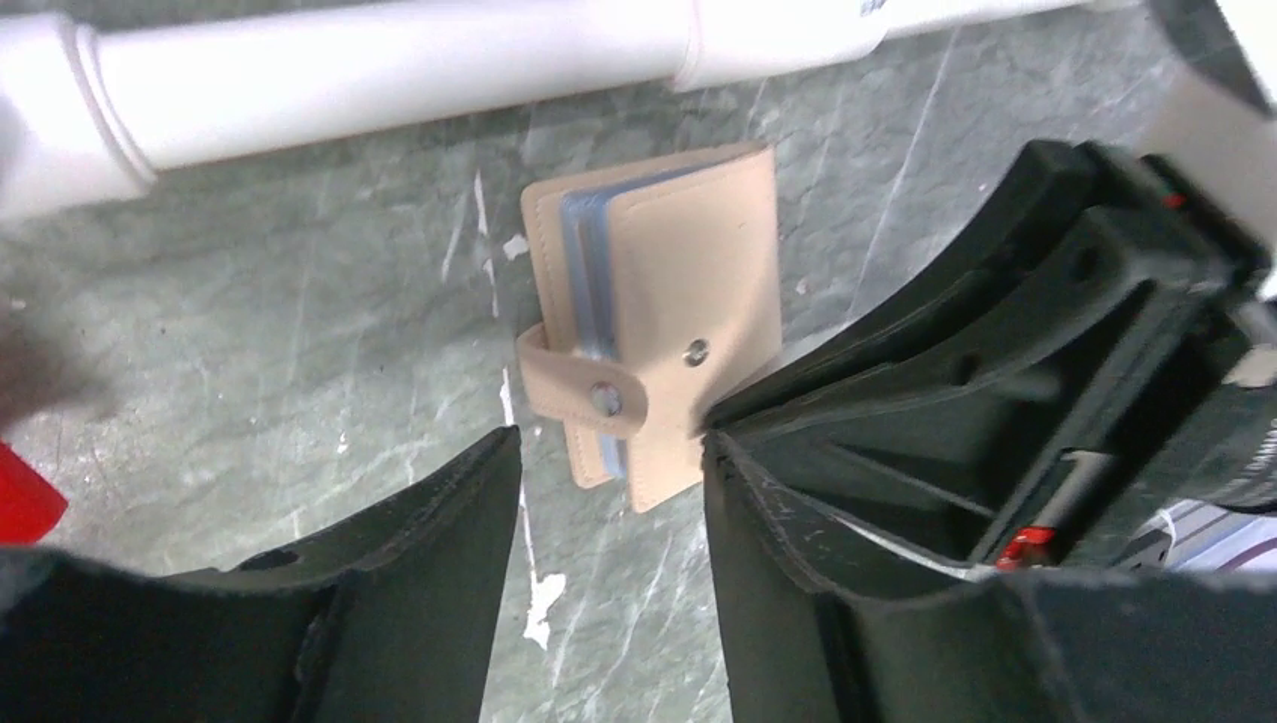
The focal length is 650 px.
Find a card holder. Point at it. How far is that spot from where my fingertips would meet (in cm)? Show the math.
Where the fingertips would meet: at (610, 442), depth: about 14.9 cm
Card holder: at (649, 229), depth: about 17.6 cm
Forward = object depth - fingertip depth = 17.6 - 14.9 = 2.7 cm
Right of the fingertips: about 1.0 cm
Down from the fingertips: about -5.4 cm
Distance = sqrt(forward^2 + right^2 + down^2) = sqrt(2.7^2 + 1.0^2 + (-5.4)^2) = 6.1 cm
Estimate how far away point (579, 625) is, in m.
0.249
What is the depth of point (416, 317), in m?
0.183
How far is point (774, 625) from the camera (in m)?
0.084
